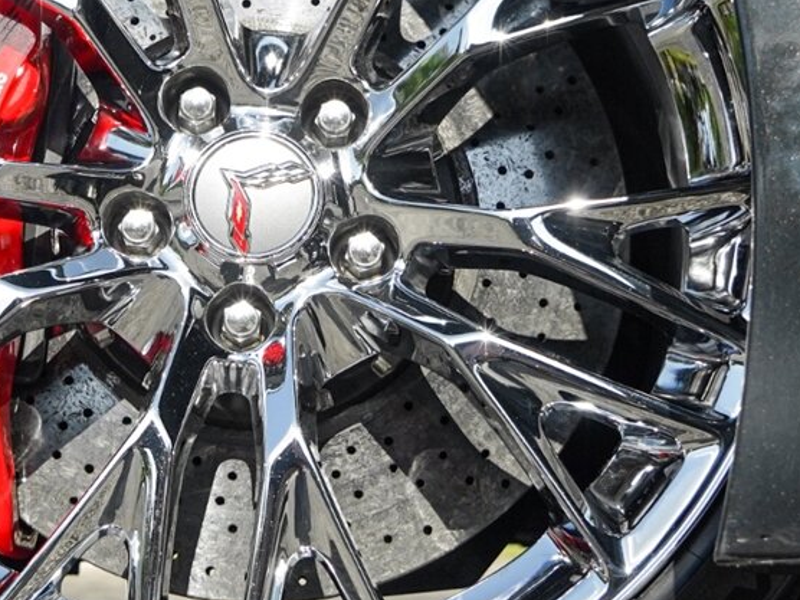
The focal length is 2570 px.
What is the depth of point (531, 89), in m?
1.434
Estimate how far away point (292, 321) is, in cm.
132.7
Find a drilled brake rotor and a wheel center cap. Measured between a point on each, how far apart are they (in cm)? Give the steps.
Drilled brake rotor: at (400, 400), depth ≈ 144.0 cm
Wheel center cap: at (253, 196), depth ≈ 131.9 cm
Difference across the image ≈ 14.0 cm
Depth difference = 144.0 - 131.9 = 12.1 cm
Straight-line distance = √(difference across the image² + depth difference²) = √(14.0² + 12.1²) = 18.5 cm
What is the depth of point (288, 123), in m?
1.333
